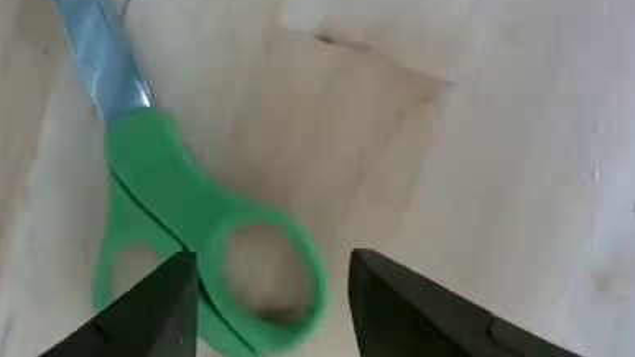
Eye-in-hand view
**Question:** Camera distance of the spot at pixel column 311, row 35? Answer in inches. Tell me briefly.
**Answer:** Approximately 5.1 inches.

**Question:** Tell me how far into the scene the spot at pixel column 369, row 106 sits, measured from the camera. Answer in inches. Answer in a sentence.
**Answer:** That's 5.2 inches.

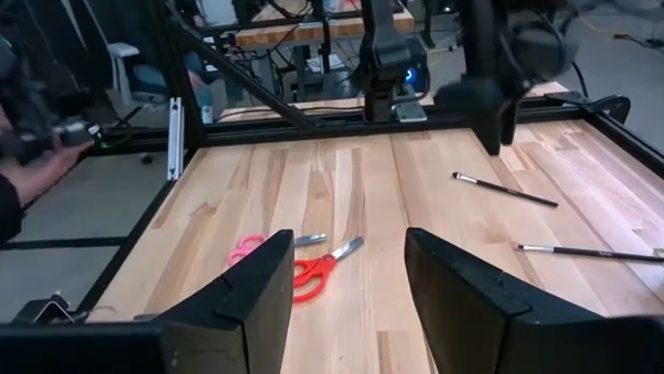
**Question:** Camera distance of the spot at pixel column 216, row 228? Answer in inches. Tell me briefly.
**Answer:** Approximately 19.5 inches.

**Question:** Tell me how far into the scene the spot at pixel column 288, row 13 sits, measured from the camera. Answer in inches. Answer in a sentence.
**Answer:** That's 66.8 inches.

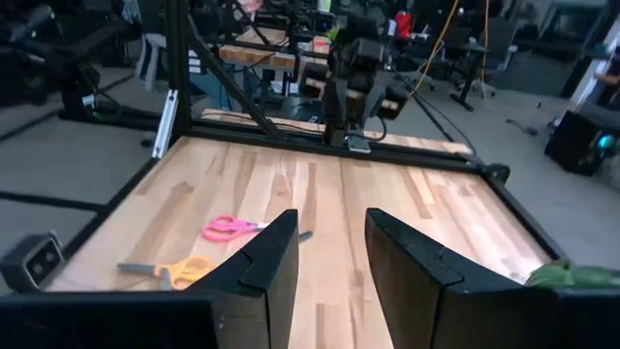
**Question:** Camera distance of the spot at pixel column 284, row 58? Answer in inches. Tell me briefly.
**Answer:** Approximately 63.7 inches.

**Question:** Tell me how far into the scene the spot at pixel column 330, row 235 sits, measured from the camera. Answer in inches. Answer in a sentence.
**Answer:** That's 20.1 inches.

